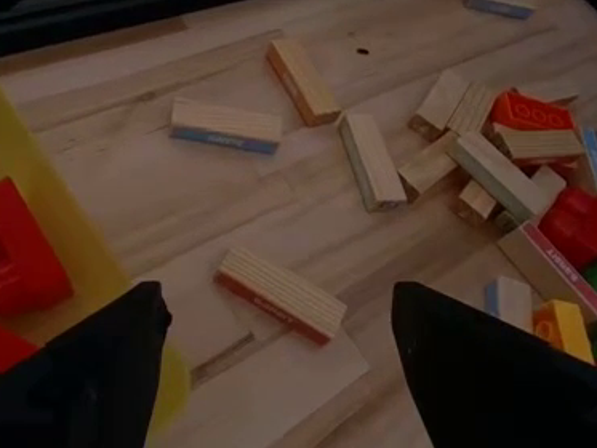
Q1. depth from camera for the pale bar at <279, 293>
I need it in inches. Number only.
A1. 11.6

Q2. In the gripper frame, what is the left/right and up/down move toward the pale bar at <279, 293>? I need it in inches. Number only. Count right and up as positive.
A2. 0.6, -3.3

